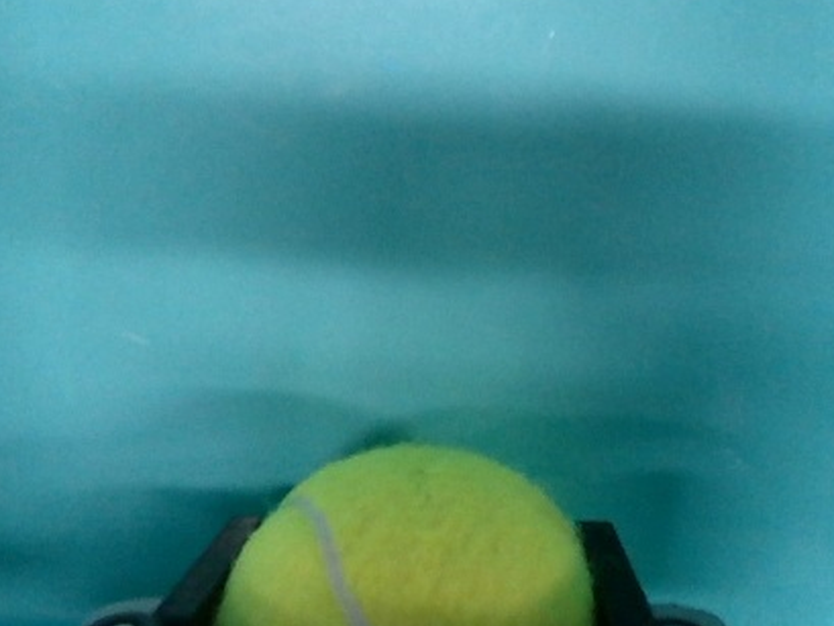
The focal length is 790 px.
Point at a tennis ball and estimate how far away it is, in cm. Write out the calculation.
Location: (406, 604)
Endpoints: (223, 600), (592, 600)
Span in the image = 592 − 223 = 369 px
Real span ≈ 5.8 cm
Depth = focal length × real span ÷ span in the image = 790 × 5.8 ÷ 369 = 12.4 cm
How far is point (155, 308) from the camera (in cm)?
15.5
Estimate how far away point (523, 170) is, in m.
0.153
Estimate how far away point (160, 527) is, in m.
0.169
